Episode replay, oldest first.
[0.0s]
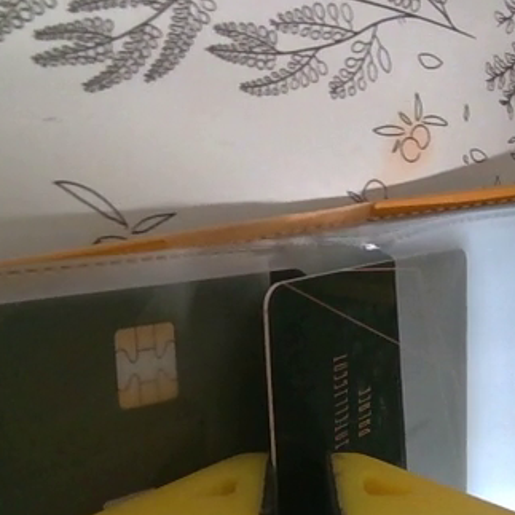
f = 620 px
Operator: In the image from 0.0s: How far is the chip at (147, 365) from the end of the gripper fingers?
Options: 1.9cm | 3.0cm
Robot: 3.0cm
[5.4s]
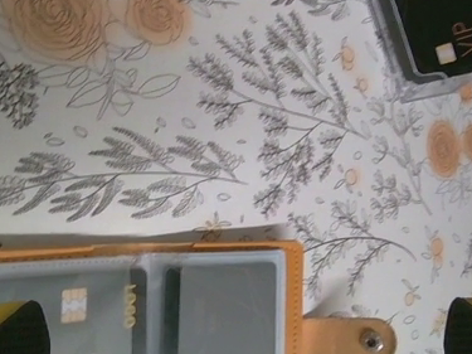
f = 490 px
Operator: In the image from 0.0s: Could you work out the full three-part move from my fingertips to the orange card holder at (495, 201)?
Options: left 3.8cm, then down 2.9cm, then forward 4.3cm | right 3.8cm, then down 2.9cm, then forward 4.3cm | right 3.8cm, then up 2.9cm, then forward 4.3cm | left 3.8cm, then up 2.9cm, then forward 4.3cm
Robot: right 3.8cm, then up 2.9cm, then forward 4.3cm
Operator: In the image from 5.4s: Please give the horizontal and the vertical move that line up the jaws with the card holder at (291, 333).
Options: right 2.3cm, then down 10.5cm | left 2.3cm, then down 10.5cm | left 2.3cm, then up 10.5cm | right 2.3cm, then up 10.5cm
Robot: right 2.3cm, then down 10.5cm
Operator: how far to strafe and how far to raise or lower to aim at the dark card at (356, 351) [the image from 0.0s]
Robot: right 0.9cm, then up 1.6cm
